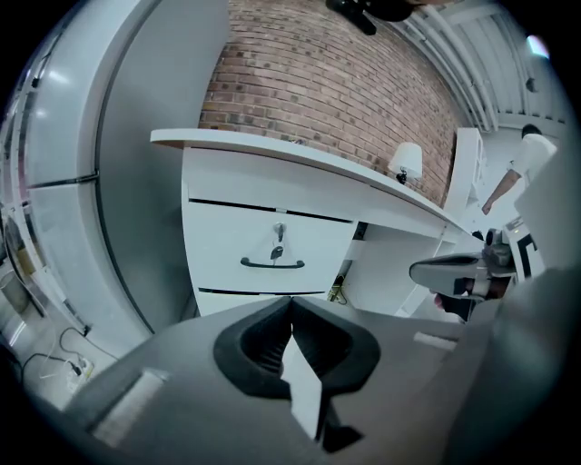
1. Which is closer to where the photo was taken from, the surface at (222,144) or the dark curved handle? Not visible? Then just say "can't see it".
Looks like the surface at (222,144).
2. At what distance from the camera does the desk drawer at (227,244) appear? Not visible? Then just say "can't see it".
0.23 m, roughly.
